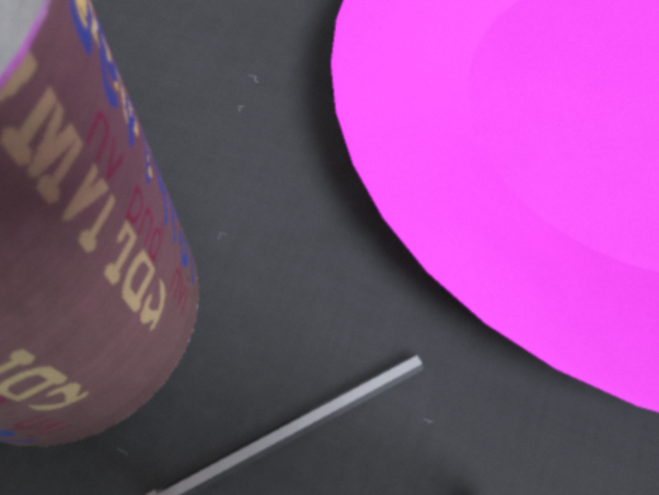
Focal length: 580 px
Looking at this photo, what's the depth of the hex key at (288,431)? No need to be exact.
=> Approximately 14 cm
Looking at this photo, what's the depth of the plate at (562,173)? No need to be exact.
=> Approximately 18 cm
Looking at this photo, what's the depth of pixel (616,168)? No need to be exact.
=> Approximately 18 cm
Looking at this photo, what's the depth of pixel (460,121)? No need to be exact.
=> Approximately 18 cm
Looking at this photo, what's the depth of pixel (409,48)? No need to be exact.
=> Approximately 18 cm
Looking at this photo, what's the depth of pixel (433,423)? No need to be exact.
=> Approximately 15 cm
